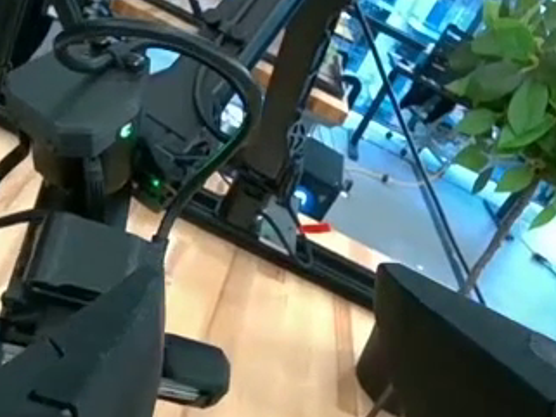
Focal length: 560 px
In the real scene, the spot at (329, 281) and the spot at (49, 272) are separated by 0.528 m, point to point.
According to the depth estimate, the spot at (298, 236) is 0.755 m from the camera.
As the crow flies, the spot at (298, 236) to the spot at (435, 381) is 0.667 m.
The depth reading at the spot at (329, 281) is 0.735 m.
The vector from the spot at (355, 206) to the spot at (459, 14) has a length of 2.042 m.
